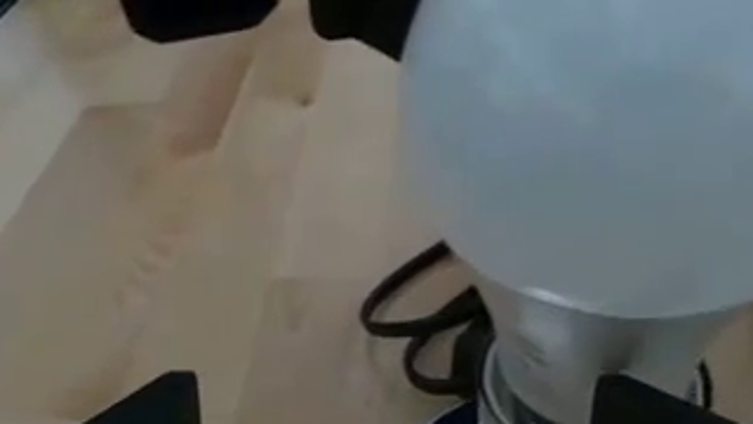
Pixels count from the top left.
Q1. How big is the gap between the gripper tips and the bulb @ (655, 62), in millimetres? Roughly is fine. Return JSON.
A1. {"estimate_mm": 56}

